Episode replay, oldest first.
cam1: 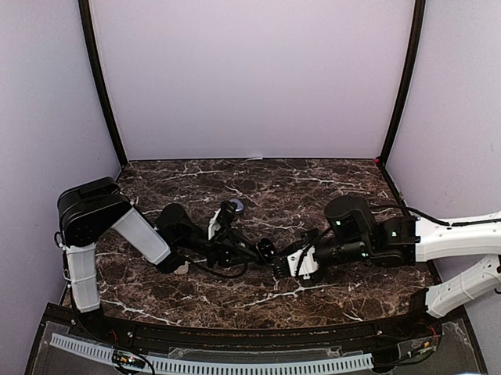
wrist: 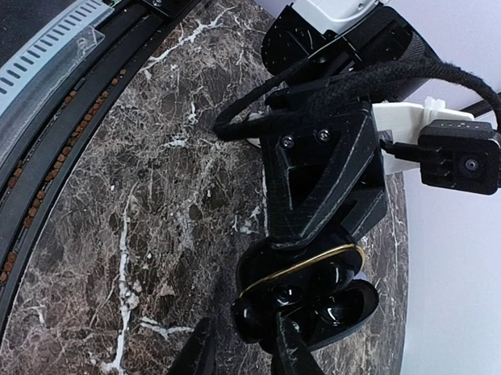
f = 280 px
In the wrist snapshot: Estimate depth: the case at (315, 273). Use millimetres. 100
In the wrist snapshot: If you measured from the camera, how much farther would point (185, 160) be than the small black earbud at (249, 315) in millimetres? 193
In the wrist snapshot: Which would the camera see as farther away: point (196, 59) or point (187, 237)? point (196, 59)
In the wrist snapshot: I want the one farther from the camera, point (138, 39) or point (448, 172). point (138, 39)
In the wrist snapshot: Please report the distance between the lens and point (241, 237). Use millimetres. 308
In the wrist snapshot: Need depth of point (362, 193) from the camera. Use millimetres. 154
